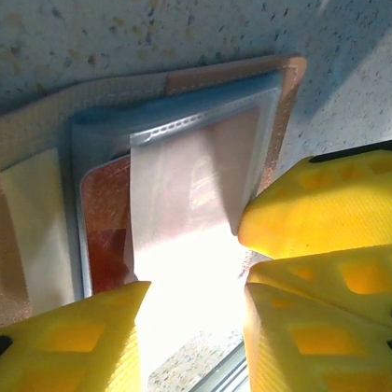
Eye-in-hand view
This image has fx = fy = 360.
Relative to the gripper's current aim, how far over and up or down is the sleeve seen at [193, 197], in centimetres? Leave out the unit. Use signs: + is right and down. (-0.1, -2.2)
How much more must the gripper move forward for its fingers to be level with the sleeve seen at [193, 197], in centimetres? Leave out the unit. 1.5
